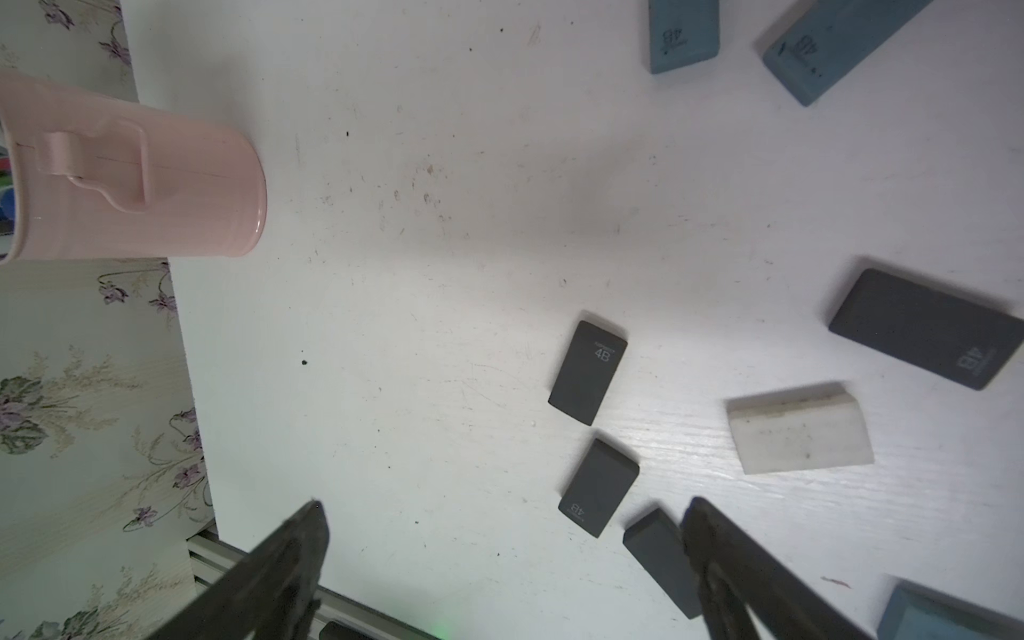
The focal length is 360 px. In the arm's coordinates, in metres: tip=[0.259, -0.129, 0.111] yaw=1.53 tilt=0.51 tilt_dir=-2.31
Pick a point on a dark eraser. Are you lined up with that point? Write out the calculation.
Dark eraser: pixel (660, 560)
Where the gripper would land: (581, 395)
Offset right in the picture ≈ 0.040 m
Offset up in the picture ≈ -0.075 m
Picture right, in the arm's axes = (cos(yaw), sin(yaw)) = (cos(1.53), sin(1.53)) = (0.041, 0.999)
Picture up, in the arm's axes = (-sin(yaw), cos(yaw)) = (-0.999, 0.041)
Move = offset right × picture right + offset up × picture up = 0.040 × (0.041, 0.999) + (-0.075) × (-0.999, 0.041) = (0.077, 0.037) m
Goal = tip + move = (0.259, -0.129) + (0.077, 0.037) = (0.336, -0.092) m
Length of the move = √(0.077² + 0.037²) = 0.085 m
Lined up (within 0.02 m)? 0.085 ≥ 0.02, so no
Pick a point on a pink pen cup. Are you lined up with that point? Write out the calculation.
Pink pen cup: pixel (133, 183)
Where the gripper would land: (581, 395)
Offset right in the picture ≈ -0.231 m
Offset up in the picture ≈ 0.104 m
Picture right, in the arm's axes = (cos(yaw), sin(yaw)) = (cos(1.53), sin(1.53)) = (0.041, 0.999)
Picture up, in the arm's axes = (-sin(yaw), cos(yaw)) = (-0.999, 0.041)
Move = offset right × picture right + offset up × picture up = -0.231 × (0.041, 0.999) + 0.104 × (-0.999, 0.041) = (-0.113, -0.227) m
Goal = tip + move = (0.259, -0.129) + (-0.113, -0.227) = (0.146, -0.356) m
Length of the move = √((-0.113)² + (-0.227)²) = 0.254 m
Lined up (within 0.02 m)? 0.254 ≥ 0.02, so no
